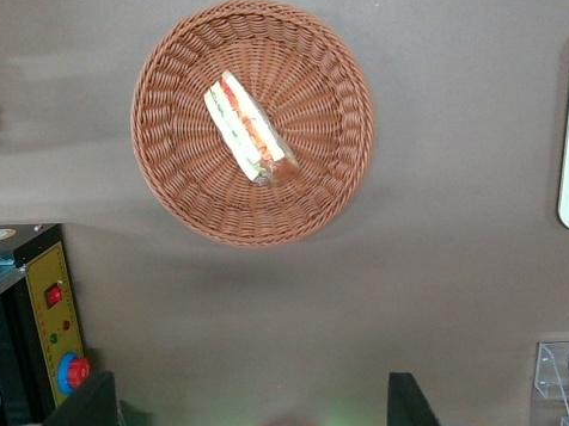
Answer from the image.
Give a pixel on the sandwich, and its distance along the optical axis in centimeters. (248, 131), 52 centimetres
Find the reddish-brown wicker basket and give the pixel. (323, 96)
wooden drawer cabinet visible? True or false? False
